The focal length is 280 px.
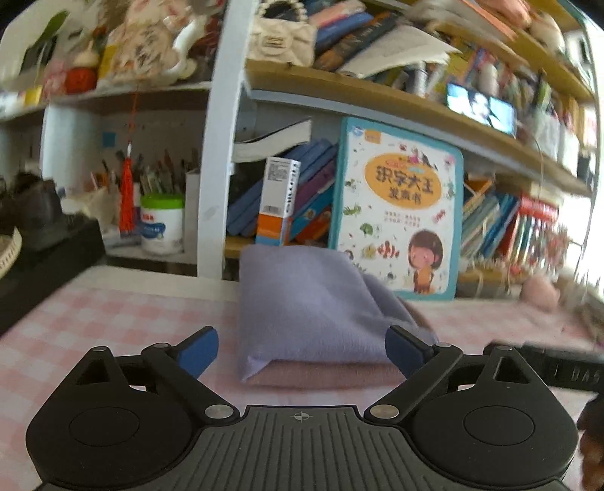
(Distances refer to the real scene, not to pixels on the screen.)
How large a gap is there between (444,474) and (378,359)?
0.19 m

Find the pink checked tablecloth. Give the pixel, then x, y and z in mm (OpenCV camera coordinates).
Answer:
[113,317], at (-217, 65, 268)

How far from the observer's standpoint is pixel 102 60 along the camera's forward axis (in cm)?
32.0

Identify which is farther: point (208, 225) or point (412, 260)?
point (412, 260)

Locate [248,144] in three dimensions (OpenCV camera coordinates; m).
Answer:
(-0.080, -0.175, 0.396)

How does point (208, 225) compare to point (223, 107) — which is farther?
point (208, 225)

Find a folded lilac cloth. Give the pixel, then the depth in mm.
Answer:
[302, 306], 235 mm

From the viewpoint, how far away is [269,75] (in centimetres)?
36.6

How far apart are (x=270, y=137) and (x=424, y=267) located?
12.69 inches

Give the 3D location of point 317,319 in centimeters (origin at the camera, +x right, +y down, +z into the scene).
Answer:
(1.2, 4.7, 22.2)

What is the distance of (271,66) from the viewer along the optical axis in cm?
34.1

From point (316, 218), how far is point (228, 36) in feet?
1.09

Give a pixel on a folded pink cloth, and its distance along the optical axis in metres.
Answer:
(324, 373), 0.218 metres

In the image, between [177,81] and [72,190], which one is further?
[72,190]

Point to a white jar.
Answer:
(162, 223)

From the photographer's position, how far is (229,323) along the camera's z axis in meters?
0.31

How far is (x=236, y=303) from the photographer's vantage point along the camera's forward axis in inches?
13.97

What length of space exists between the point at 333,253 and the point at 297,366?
0.20m

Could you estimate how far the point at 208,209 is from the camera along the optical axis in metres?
0.38

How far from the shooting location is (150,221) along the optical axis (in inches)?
16.89

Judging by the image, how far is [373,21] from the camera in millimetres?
370
